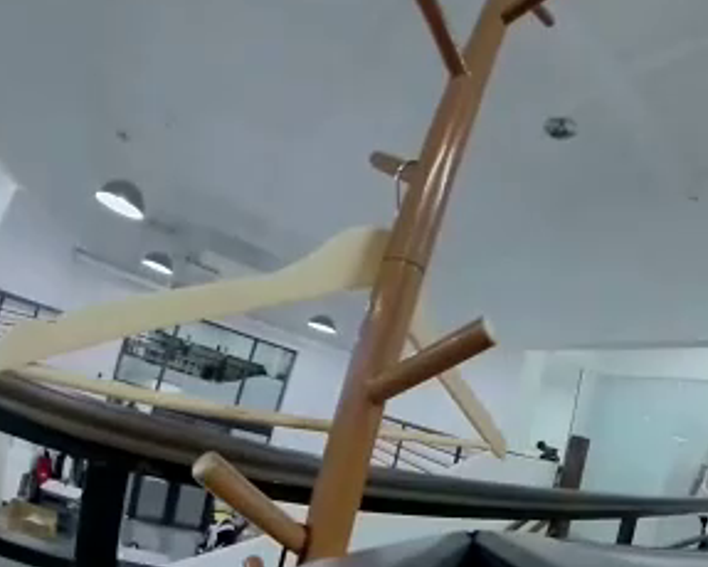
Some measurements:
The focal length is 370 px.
the spot at pixel (x=275, y=526) observed depth (meters): 0.19
distance camera to the spot at pixel (x=250, y=181) (meters): 5.04
distance camera to the spot at pixel (x=430, y=513) (meters): 0.61
the spot at pixel (x=220, y=119) to the spot at pixel (x=613, y=506) straight line (meters): 4.62
spatial distance the spot at pixel (x=250, y=181) to the spot at pixel (x=275, y=526) (meters): 5.22
nearest pick (the spot at pixel (x=613, y=506), the spot at pixel (x=430, y=72)): spot at pixel (x=613, y=506)
camera range to the spot at pixel (x=220, y=119) (meters): 4.06
